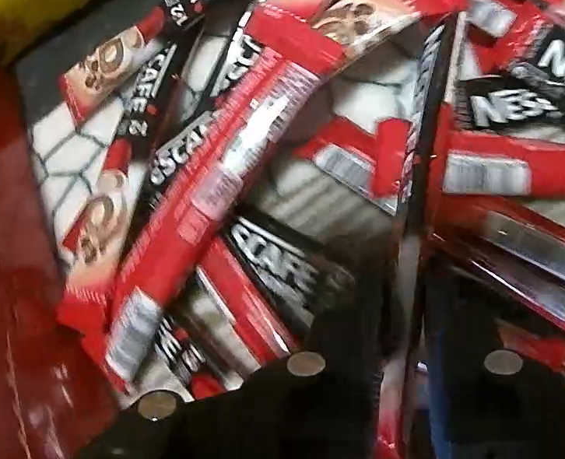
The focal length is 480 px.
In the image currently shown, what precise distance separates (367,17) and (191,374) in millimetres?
134

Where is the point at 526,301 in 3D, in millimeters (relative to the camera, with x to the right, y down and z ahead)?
(71, 23, 128)

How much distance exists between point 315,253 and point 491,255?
5.5 cm

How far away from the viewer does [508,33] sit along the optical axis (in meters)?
0.14

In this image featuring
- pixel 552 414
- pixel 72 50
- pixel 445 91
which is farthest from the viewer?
pixel 72 50

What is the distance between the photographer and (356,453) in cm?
7.4

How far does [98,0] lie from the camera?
213mm

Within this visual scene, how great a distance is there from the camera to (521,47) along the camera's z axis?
0.14m

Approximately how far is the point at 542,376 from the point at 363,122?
10.8 centimetres

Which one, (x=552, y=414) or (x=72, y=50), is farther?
(x=72, y=50)

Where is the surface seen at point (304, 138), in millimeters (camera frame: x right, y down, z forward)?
(7, -31, 161)

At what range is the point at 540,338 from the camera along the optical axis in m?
0.13

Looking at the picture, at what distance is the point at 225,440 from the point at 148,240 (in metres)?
0.10

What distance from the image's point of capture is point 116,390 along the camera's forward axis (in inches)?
7.10

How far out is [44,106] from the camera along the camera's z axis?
21.0cm

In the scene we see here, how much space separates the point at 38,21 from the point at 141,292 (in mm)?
144

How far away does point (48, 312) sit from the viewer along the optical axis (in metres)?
0.17

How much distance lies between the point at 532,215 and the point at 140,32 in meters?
0.16

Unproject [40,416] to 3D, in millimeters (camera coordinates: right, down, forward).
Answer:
(-80, 61, 132)

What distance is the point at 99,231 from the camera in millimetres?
165

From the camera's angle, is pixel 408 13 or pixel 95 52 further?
pixel 95 52

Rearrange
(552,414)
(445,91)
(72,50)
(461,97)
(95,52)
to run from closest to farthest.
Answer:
(552,414) < (445,91) < (461,97) < (95,52) < (72,50)
